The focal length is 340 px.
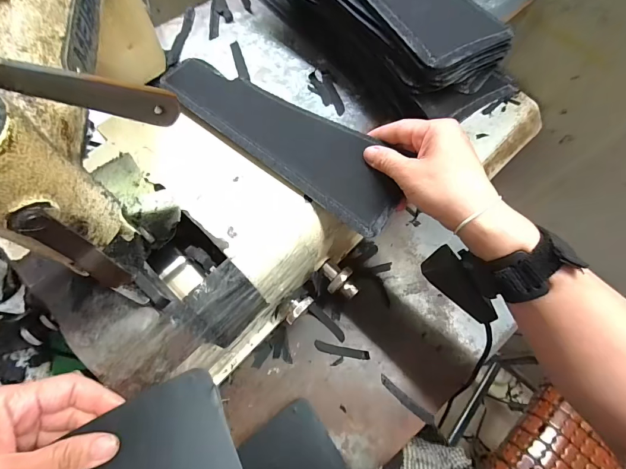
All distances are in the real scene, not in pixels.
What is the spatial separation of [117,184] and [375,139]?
0.218m

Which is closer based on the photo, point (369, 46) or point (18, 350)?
point (369, 46)

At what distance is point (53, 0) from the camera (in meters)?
0.182

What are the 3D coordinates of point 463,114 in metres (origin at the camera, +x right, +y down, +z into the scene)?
(0.122, -0.097, 0.272)

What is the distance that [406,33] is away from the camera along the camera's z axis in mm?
259

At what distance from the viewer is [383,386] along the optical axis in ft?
1.245

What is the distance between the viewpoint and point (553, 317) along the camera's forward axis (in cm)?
23.3

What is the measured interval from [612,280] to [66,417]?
79.1cm

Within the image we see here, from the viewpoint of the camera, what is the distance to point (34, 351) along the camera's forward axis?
0.374 meters

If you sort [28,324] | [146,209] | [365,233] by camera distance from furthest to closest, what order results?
1. [28,324]
2. [365,233]
3. [146,209]

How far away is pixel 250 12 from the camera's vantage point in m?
0.384

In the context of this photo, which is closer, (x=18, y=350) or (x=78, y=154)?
(x=78, y=154)

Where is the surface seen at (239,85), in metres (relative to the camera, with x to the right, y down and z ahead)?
(-0.074, -0.152, 0.341)

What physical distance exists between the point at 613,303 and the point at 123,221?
0.326 metres

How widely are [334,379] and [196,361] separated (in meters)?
0.167

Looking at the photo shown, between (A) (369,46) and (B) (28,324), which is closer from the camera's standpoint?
(A) (369,46)

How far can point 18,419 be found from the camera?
20.3 cm

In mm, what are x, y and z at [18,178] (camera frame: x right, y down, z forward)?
(-118, -22, 134)

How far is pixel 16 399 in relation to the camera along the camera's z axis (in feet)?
0.674

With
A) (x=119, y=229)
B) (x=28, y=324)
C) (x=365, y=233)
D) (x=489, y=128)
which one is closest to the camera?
(x=119, y=229)

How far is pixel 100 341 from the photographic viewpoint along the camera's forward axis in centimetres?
25.1

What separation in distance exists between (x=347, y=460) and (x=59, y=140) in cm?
37.7

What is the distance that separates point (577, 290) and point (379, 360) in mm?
221
